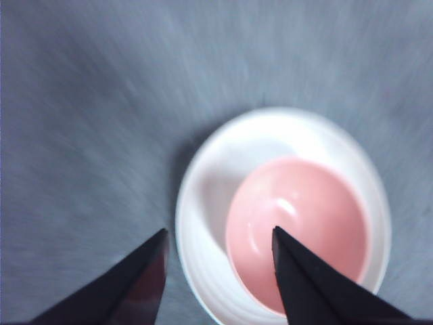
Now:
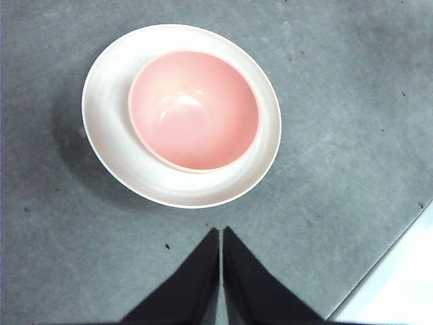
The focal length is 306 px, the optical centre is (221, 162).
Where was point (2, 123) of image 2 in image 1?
out of view
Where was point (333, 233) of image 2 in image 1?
out of view
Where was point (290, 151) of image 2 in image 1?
out of view
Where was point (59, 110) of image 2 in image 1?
out of view
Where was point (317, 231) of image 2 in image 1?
out of view
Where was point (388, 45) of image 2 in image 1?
[407, 136]
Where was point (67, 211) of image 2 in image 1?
out of view
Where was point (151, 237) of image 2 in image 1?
out of view
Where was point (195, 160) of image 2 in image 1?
out of view
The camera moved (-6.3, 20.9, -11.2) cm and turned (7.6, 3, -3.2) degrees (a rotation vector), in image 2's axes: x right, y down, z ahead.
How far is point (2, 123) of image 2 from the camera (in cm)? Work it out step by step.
Same point in image 1: out of view, so can't triangulate
Estimated depth ≈ 27.9 cm
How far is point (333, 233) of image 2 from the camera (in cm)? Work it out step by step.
Same point in image 1: out of view, so can't triangulate
Estimated depth ≈ 34.3 cm
